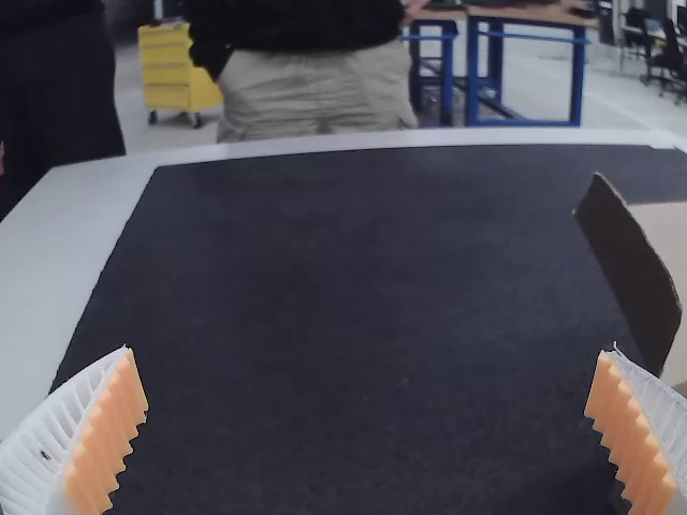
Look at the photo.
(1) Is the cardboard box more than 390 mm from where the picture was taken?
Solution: no
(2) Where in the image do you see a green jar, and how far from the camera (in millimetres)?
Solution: not in frame
